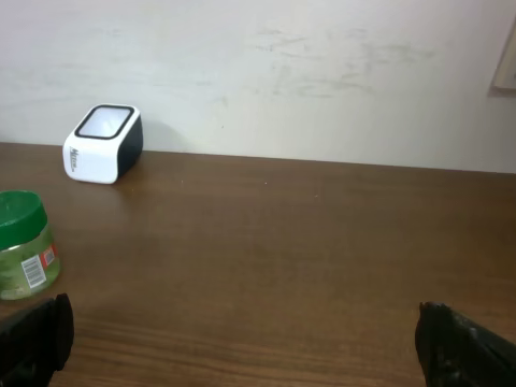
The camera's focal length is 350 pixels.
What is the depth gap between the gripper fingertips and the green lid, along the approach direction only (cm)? approx. 18.3 cm
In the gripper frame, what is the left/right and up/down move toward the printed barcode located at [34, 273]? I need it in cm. left 18.6 cm / down 13.0 cm
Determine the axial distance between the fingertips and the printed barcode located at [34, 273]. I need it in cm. approx. 18.6 cm
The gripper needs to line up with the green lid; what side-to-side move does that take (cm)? left 19.7 cm
